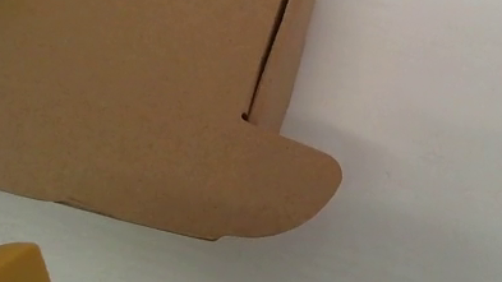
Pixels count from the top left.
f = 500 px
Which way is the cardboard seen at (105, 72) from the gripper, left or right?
Left
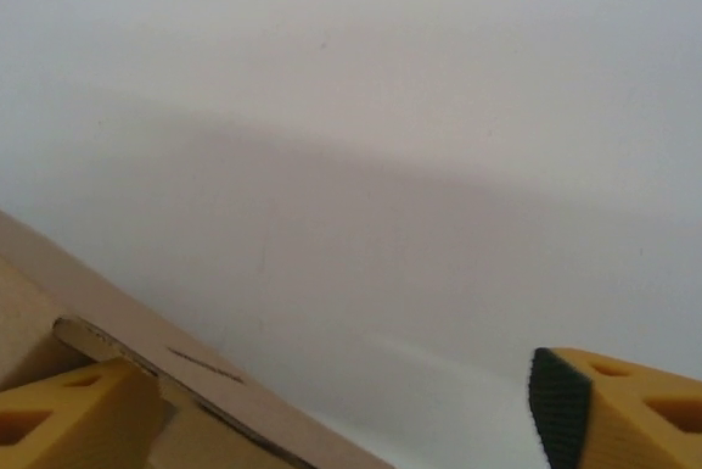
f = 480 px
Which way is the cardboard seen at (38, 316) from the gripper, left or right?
Left
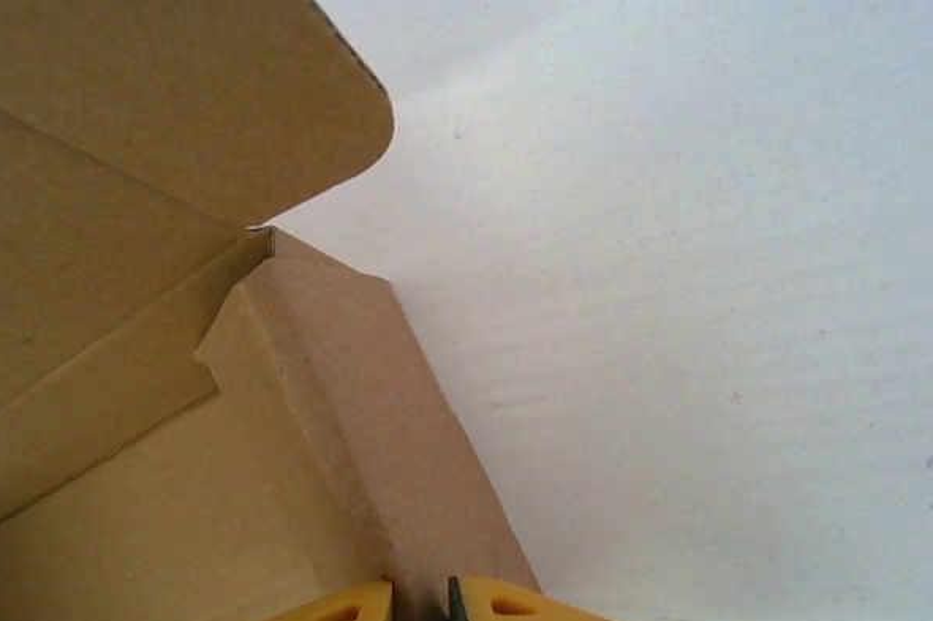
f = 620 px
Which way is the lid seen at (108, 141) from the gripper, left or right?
Left
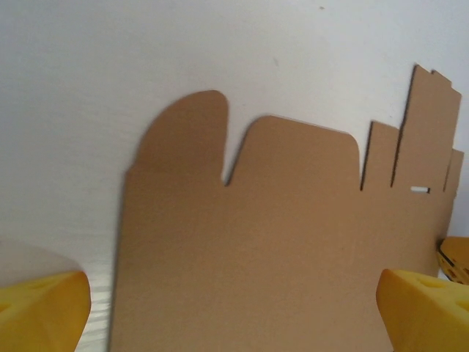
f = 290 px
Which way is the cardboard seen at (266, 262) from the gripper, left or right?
Right
